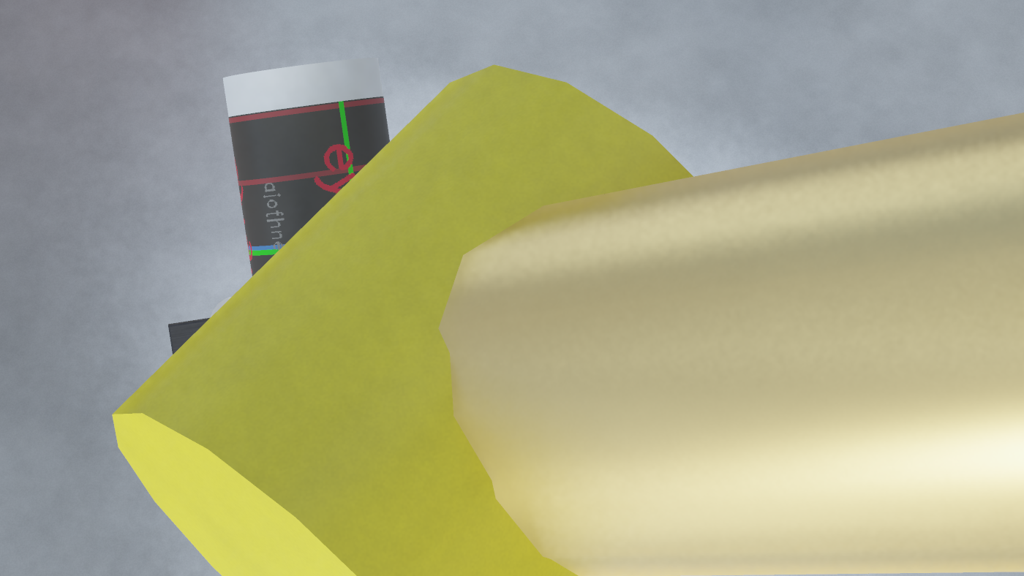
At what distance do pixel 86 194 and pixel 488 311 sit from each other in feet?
2.25

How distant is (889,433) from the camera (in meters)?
0.29

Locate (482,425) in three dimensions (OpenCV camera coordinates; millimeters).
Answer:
(-6, 27, 347)

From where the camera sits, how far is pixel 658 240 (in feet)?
1.08

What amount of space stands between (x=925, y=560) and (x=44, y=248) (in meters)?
0.74

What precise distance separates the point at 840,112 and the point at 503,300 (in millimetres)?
688

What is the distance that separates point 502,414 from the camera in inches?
13.50

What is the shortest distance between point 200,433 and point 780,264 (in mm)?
120

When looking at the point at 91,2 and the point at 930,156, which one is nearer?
the point at 930,156

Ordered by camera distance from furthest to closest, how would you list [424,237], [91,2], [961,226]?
[91,2] → [424,237] → [961,226]

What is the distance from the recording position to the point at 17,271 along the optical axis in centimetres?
96.8

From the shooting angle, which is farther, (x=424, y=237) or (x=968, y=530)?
(x=424, y=237)

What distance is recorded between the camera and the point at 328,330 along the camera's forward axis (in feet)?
1.17

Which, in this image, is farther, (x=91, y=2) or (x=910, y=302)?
(x=91, y=2)

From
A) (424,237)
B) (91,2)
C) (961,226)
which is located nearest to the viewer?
(961,226)

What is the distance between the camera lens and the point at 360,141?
0.67 metres

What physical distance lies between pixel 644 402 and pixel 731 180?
4.6 centimetres

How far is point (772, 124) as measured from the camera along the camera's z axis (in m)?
1.00

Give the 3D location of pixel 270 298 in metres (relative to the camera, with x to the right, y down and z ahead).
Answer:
(-0.050, 0.002, 0.372)

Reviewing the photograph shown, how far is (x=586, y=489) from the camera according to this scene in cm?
33.6

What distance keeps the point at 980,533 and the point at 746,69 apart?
2.457 ft

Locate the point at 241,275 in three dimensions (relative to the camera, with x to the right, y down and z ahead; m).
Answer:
(-0.146, -0.007, 0.961)

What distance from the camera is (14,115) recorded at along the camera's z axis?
1024 mm
